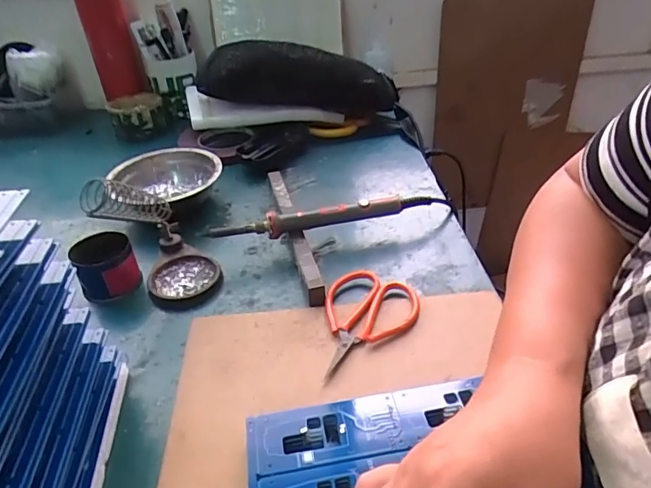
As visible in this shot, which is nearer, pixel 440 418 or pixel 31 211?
pixel 440 418

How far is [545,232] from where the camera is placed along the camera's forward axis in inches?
12.21

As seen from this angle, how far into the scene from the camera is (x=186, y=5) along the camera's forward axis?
64.2cm

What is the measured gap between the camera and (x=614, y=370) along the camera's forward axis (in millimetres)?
220

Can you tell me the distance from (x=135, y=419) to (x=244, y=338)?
0.320 feet

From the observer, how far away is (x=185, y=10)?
648 mm

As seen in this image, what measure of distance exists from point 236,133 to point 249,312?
32.1 cm

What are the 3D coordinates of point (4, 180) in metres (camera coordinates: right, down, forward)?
(-0.430, -0.085, 0.635)

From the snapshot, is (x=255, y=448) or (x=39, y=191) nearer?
(x=255, y=448)

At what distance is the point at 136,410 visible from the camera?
1.105 feet

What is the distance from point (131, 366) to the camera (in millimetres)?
367

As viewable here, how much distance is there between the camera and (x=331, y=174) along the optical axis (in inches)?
22.71

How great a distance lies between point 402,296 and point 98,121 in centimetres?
52.9

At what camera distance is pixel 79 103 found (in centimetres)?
76.3

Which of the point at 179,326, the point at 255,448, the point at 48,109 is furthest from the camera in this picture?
the point at 48,109

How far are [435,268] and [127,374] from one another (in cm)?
27.7

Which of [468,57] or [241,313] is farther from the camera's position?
[468,57]

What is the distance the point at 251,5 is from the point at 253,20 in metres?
0.032

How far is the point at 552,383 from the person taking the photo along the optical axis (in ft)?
0.717

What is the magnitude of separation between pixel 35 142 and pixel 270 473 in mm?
623

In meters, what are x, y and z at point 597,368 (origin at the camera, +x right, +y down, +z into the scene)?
(0.134, 0.061, 0.234)

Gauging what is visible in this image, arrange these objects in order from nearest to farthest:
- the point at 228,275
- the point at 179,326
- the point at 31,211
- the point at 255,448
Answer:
the point at 255,448 < the point at 179,326 < the point at 228,275 < the point at 31,211

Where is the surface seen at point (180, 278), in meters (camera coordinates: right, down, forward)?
(-0.135, 0.032, 0.440)
